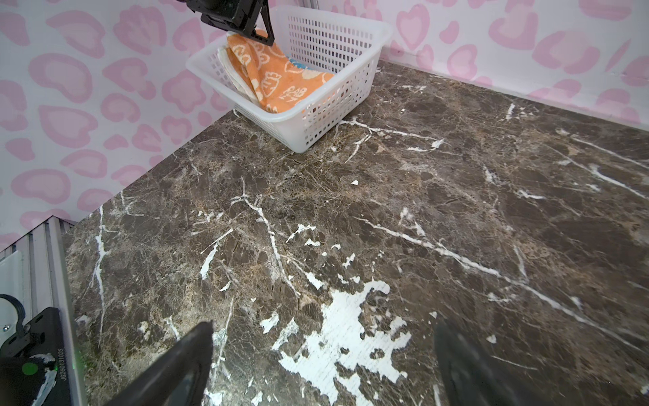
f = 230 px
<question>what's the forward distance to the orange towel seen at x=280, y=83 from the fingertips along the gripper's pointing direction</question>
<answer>0.435 metres.</answer>
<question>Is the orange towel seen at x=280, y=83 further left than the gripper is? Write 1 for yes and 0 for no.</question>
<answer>1</answer>
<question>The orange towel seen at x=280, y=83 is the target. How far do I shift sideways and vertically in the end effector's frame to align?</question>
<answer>0.077 metres to the left, then 0.083 metres up.</answer>
